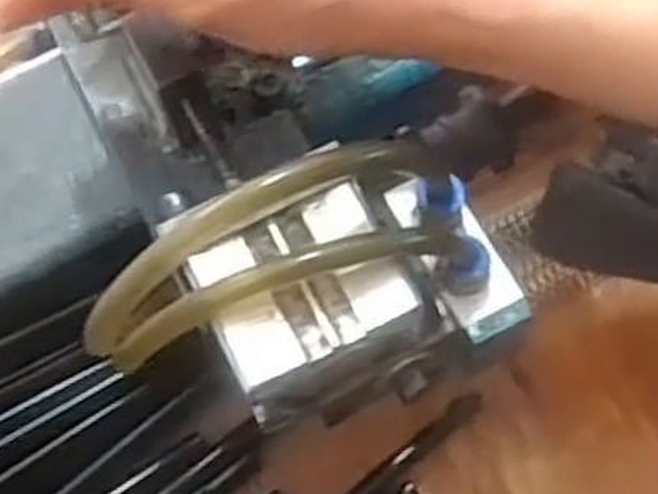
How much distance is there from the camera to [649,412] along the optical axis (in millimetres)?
420

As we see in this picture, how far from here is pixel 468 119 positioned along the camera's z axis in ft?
1.11

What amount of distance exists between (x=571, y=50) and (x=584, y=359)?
0.593ft

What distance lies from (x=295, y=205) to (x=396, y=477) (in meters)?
0.17

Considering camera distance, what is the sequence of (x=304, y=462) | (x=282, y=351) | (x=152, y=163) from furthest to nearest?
(x=304, y=462) → (x=152, y=163) → (x=282, y=351)

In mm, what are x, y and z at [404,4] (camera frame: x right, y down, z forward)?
(20, -64, 276)

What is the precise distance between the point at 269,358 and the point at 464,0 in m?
0.11

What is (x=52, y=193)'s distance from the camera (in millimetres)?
375

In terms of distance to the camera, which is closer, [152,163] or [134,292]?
[134,292]

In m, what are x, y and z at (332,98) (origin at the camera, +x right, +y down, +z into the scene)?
(0.001, -0.053, 0.371)

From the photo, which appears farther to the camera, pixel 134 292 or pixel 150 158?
pixel 150 158

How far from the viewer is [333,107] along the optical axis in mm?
369

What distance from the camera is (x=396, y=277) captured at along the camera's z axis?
0.28 meters

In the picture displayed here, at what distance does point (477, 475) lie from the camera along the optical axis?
411 mm

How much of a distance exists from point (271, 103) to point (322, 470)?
14.5cm

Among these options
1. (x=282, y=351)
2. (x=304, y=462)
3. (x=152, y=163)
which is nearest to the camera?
(x=282, y=351)

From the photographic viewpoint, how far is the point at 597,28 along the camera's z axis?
0.903 ft

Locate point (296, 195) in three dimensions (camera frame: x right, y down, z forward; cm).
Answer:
(-0.9, -1.4, 28.3)

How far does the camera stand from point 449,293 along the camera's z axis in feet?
1.01

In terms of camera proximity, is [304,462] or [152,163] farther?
[304,462]

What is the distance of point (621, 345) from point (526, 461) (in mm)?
63

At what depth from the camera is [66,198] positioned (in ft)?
1.23

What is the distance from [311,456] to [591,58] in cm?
20.6
